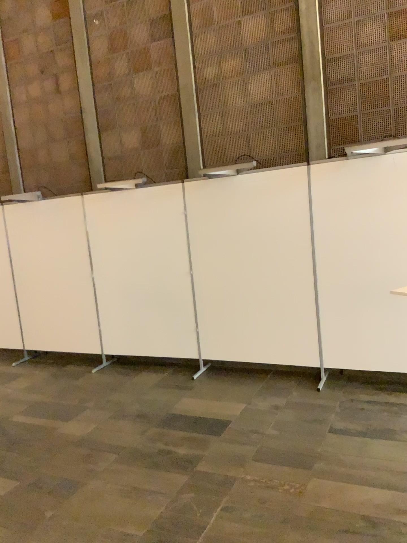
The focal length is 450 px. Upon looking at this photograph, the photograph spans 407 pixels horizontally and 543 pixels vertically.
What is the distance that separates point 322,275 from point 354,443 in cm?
145

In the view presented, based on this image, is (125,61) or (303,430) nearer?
(303,430)

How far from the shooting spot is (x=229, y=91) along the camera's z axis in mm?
4305

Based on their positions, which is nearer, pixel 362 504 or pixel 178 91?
pixel 362 504

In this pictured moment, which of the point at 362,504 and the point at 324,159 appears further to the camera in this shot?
the point at 324,159

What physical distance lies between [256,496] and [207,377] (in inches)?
75.9

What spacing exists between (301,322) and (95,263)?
2304 mm

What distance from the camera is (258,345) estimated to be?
4.33m

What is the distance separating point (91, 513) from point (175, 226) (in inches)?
105

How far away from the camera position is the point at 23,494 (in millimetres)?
2793

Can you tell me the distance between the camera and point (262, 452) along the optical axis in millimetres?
3004

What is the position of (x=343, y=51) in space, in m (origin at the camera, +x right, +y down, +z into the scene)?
(1.19, -1.81, 3.83)

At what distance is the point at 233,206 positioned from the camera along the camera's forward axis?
4234 mm

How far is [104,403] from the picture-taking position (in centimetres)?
404

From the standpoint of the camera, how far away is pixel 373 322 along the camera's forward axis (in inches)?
151

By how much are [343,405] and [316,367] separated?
0.64 m

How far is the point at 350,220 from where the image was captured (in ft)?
12.4

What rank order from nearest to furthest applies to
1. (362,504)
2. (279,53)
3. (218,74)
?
(362,504) < (279,53) < (218,74)

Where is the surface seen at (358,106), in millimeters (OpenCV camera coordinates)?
(1322, -1353, 3846)

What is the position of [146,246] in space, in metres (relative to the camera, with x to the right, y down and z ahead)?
(-0.58, -0.20, 4.69)

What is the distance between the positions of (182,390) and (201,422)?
0.71 meters

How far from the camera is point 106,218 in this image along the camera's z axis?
4844 mm

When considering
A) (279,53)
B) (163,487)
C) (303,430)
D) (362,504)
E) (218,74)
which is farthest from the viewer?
(218,74)
